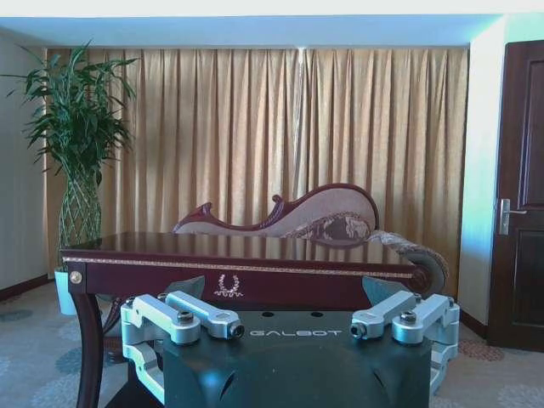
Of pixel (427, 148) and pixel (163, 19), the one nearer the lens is pixel (163, 19).
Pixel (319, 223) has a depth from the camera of 7.9 ft.
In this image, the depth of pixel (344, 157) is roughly 10.4 ft.
